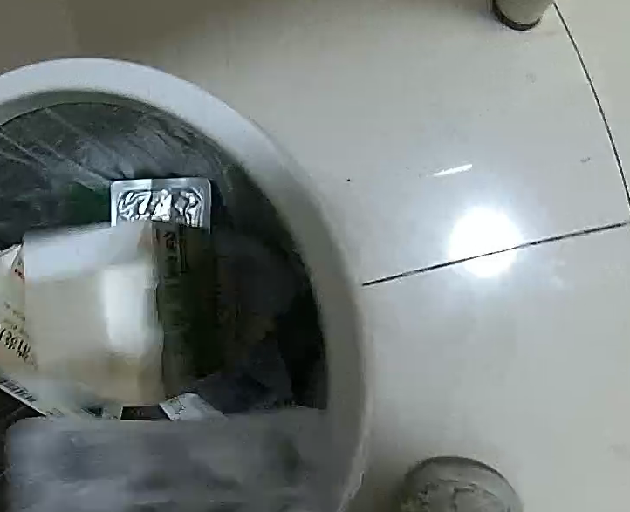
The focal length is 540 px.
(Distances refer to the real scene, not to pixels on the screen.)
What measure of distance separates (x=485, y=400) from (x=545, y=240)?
0.424 feet

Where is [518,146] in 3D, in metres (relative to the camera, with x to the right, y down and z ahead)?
(0.155, -0.087, 0.383)

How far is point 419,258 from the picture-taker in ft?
1.306

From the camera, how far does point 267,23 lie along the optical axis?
40.3 centimetres

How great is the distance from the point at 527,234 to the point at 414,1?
19.0cm

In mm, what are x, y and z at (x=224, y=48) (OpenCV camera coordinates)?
(-61, -168, 409)

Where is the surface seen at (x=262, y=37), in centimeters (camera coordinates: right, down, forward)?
(-3.0, -17.4, 40.4)

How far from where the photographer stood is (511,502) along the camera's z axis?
0.392 metres

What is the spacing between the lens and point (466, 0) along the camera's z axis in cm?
38.0

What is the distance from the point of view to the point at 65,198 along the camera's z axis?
25.7 centimetres

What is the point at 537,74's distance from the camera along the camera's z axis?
377 millimetres

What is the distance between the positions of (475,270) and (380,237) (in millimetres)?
75

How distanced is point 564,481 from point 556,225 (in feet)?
0.651

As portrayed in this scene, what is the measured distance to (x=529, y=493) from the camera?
1.282 feet

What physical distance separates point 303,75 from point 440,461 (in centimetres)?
31.2

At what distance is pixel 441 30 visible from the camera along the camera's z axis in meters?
0.385

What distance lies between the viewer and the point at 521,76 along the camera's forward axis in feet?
1.243

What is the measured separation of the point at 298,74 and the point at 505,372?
0.268 meters
